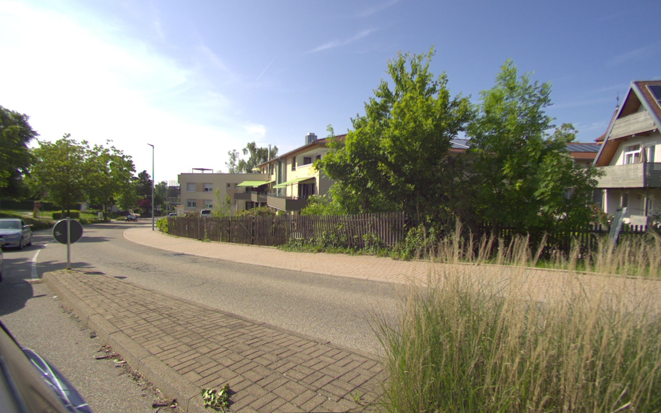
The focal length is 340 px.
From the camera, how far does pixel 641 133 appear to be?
23.1 meters

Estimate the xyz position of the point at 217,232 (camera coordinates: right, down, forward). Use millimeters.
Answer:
(-5267, 1283, 16778)

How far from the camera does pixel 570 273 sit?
22.3ft

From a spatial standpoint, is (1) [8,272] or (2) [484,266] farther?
(1) [8,272]

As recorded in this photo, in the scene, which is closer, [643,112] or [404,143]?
[404,143]

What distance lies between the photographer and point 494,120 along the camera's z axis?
9.21m

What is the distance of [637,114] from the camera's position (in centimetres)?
2274

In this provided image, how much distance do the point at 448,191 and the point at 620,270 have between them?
3.75m

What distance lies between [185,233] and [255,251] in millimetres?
9876

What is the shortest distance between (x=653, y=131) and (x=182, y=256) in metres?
29.5

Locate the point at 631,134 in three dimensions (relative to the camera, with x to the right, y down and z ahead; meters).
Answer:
(21.78, -4.90, 24.46)

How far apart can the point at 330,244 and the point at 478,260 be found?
15.3 ft

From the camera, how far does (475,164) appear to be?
883 cm

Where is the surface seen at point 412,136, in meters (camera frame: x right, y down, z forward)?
(2.15, -1.63, 8.41)

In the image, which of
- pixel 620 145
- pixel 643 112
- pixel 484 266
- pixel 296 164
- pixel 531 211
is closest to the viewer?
pixel 484 266

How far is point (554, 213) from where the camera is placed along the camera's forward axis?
875cm

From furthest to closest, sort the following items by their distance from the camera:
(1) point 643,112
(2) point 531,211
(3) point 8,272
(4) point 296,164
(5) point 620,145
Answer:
(4) point 296,164
(5) point 620,145
(1) point 643,112
(3) point 8,272
(2) point 531,211

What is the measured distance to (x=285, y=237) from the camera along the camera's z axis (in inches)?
509

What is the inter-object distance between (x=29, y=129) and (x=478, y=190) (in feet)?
216

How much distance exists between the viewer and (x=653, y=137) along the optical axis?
22.7m

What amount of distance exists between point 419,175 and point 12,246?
18.4 meters

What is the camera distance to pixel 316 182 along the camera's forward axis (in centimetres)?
3182

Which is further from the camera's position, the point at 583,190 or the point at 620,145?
the point at 620,145
